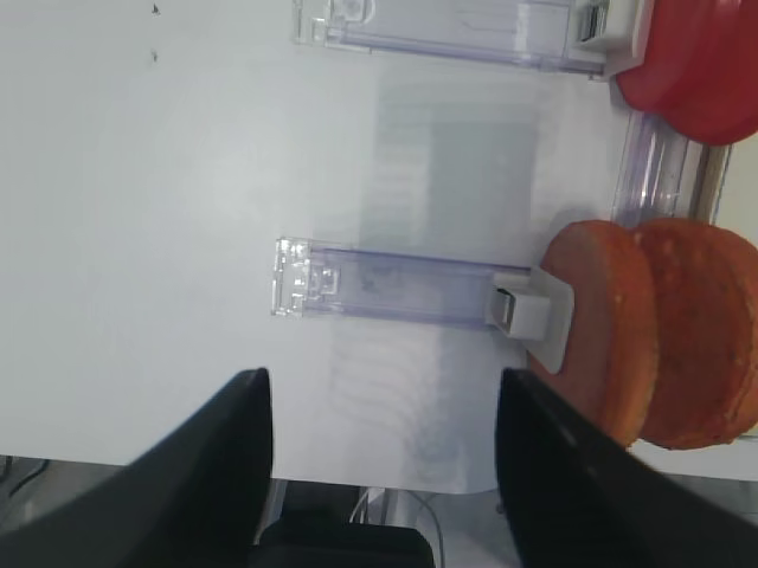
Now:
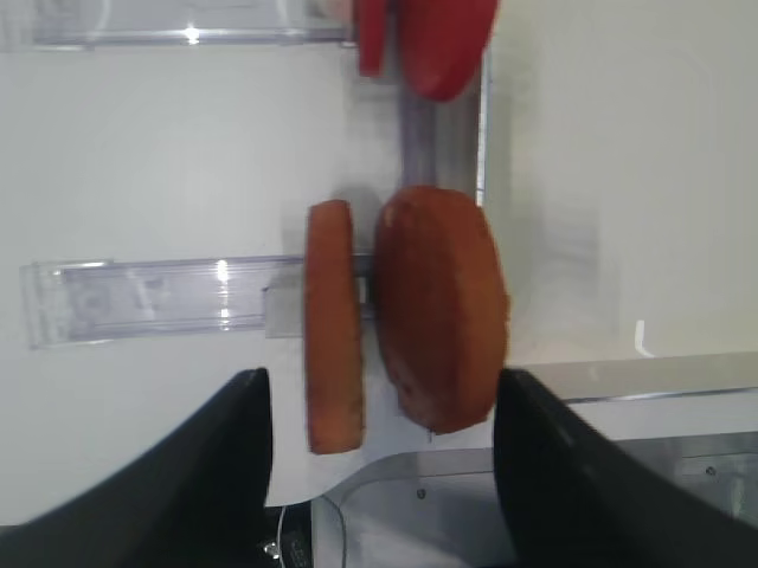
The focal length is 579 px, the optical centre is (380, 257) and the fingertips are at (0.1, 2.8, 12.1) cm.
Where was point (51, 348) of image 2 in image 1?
[285, 316]
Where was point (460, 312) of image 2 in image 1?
[751, 339]
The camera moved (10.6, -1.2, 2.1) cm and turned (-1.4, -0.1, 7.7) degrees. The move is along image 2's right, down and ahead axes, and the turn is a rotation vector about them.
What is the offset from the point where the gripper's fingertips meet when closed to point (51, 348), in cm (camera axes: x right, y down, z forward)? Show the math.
Same point in image 1: (285, 316)
Lens distortion: small
Corrected for the turn = (285, 316) rotated by (1.4, 0.1, -7.7) degrees = (294, 314)
Disparity in x = 294 - 51 = 243 px
Pixels from centre = 294 - 380 = -86 px
Depth = (focal length * move right - pixels from centre * move ahead) / disparity = (579 * 10.6 - (-86) * 2.1) / 243 = (6137.4 - (-180.6)) / 243 = 6318 / 243 = 26.0 cm
Right of the camera ≈ -14.6 cm
Down from the camera ≈ 4.0 cm
Offset = (right, down, depth) - fingertips = (-14.6, 4.0, 26.0) - (0.1, 2.8, 12.1) = (-14.7, 1.2, 13.9) cm
Would closing now pinch that exact spot? no
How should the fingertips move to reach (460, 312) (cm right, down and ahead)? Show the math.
Same point in image 1: (751, 339)
Lens distortion: small
Corrected for the turn = (751, 339) rotated by (1.4, 0.1, -7.7) degrees = (758, 274)
Disparity in x = 758 - 460 = 298 px
Pixels from centre = 758 - 380 = 378 px
Depth = (focal length * move right - pixels from centre * move ahead) / disparity = (579 * 10.6 - 378 * 2.1) / 298 = (6137.4 - 793.8) / 298 = 5343.6 / 298 = 17.9 cm
Right of the camera = (x - centre x) * depth / focal length = (460 - 380) * 17.9 / 579 = 2.5 cm
Down from the camera = (y - centre y) * depth / focal length = (312 - 257) * 17.9 / 579 = 1.7 cm
Offset = (right, down, depth) - fingertips = (2.5, 1.7, 17.9) - (0.1, 2.8, 12.1) = (2.4, -1.1, 5.8) cm
Would closing now pinch that exact spot? no
